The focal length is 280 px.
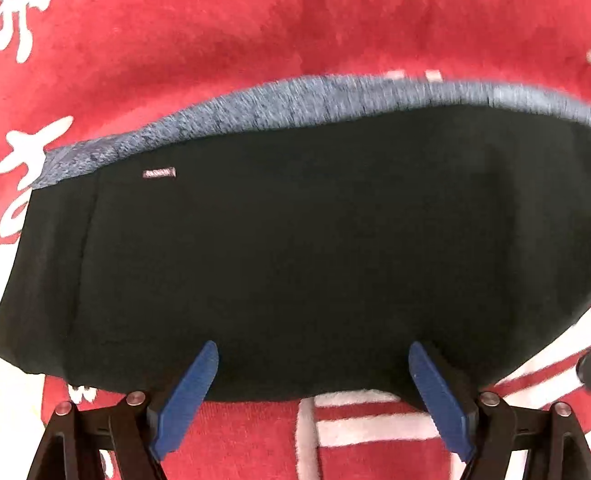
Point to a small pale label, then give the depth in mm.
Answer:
(159, 174), 160 mm

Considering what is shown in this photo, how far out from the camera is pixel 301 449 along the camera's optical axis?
10.0cm

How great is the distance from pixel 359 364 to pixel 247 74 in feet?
0.71

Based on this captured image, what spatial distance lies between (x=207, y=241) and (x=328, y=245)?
61mm

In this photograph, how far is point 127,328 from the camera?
0.13 metres

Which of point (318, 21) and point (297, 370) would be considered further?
point (318, 21)

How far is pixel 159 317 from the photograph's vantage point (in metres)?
0.13

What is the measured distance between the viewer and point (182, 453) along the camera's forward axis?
0.10 meters

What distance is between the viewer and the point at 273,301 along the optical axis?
0.403 feet

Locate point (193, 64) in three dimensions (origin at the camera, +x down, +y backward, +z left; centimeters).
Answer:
(-15.2, -19.6, 8.9)

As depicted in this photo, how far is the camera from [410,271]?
0.12m

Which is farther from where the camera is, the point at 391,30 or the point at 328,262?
the point at 391,30

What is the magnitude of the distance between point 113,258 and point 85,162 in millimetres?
94

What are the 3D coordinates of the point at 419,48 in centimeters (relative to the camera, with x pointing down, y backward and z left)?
(-16.6, -18.1, -10.1)

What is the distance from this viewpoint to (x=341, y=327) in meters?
0.12

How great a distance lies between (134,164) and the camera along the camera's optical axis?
0.546 ft

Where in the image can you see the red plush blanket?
(219, 23)

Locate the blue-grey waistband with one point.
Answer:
[310,96]

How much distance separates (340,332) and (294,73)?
0.647 ft

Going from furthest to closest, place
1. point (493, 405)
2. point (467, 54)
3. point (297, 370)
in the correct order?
point (467, 54)
point (297, 370)
point (493, 405)
